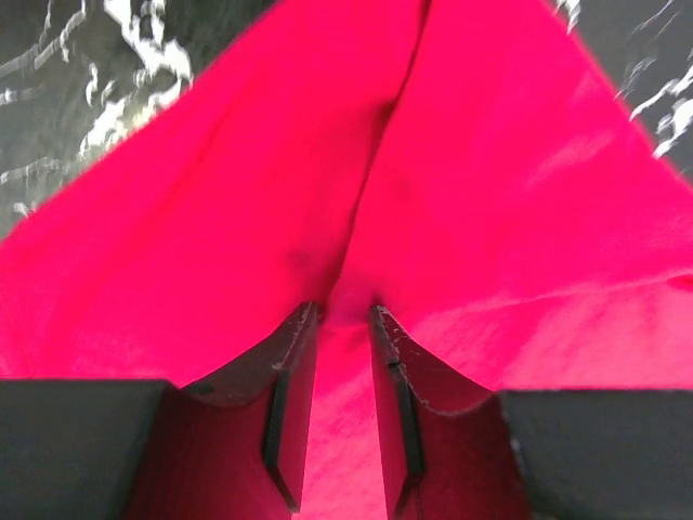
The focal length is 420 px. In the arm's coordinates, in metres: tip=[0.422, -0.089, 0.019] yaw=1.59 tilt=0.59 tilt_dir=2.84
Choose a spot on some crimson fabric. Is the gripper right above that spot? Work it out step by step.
Crimson fabric: at (434, 159)
Spot straight below the gripper: (340, 314)
Error right in the image ≈ 0.031 m
Error up in the image ≈ 0.054 m
Image right, in the arm's axes = (cos(yaw), sin(yaw)) = (cos(1.59), sin(1.59)) = (-0.019, 1.000)
Image up, in the arm's axes = (-sin(yaw), cos(yaw)) = (-1.000, -0.019)
Move = error right * image right + error up * image up = 0.031 * (-0.019, 1.000) + 0.054 * (-1.000, -0.019) = (-0.055, 0.030) m
Target = tip + move = (0.422, -0.089) + (-0.055, 0.030) = (0.367, -0.059) m
Distance to move = sqrt((-0.055)^2 + 0.030^2) = 0.063 m
Lined up (within 0.02 m)? 0.063 >= 0.02, so no
